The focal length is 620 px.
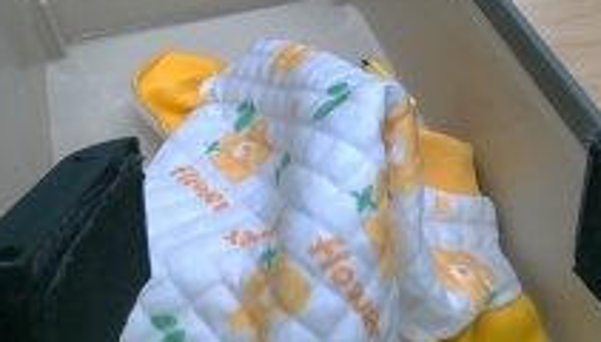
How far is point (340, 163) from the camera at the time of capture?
169 millimetres

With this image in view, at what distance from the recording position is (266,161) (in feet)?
0.72

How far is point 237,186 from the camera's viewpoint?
0.711ft

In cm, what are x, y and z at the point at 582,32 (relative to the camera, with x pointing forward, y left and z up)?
(35.4, -16.4, 8.0)

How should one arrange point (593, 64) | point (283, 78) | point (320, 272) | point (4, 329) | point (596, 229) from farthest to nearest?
point (593, 64) → point (283, 78) → point (320, 272) → point (596, 229) → point (4, 329)

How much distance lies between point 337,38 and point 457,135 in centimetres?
9.6

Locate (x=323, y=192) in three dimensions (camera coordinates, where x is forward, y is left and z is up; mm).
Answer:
(166, -6, -6)

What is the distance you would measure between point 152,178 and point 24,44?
0.389 ft

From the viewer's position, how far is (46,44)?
305 mm

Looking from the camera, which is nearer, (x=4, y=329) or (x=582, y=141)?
(x=4, y=329)

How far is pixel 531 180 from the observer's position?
0.23 metres

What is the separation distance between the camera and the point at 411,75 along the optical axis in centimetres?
30.5

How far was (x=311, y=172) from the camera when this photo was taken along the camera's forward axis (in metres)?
0.17

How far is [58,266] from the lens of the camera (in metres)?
0.07

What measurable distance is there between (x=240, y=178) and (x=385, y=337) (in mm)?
79

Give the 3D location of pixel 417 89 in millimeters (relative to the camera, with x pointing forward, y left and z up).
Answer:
(301, -57, 40)

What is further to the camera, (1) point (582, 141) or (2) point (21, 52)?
(2) point (21, 52)

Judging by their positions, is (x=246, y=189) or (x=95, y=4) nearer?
(x=246, y=189)

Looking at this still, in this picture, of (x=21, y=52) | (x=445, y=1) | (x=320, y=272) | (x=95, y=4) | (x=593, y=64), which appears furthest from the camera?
(x=593, y=64)

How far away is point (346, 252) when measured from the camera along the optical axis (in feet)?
0.53

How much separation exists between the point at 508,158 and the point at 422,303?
0.08 meters

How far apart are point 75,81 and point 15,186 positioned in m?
0.11

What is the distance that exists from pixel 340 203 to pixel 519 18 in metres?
0.11
